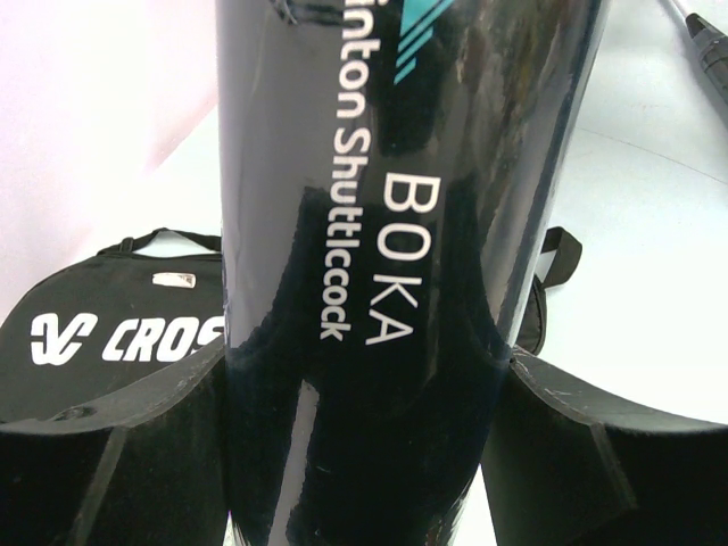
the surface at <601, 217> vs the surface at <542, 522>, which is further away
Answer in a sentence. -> In this photo, of the surface at <601, 217> and the surface at <542, 522>, the more distant one is the surface at <601, 217>.
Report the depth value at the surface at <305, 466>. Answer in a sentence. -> The surface at <305, 466> sits 8.8 cm from the camera.
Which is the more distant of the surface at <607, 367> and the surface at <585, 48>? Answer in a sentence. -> Between the surface at <607, 367> and the surface at <585, 48>, the more distant from the lens is the surface at <607, 367>.
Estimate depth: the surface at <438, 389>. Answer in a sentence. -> In camera coordinates, the surface at <438, 389> has a depth of 8.2 cm.
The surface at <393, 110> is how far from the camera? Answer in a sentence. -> The surface at <393, 110> lies at roughly 6.4 cm from the camera.
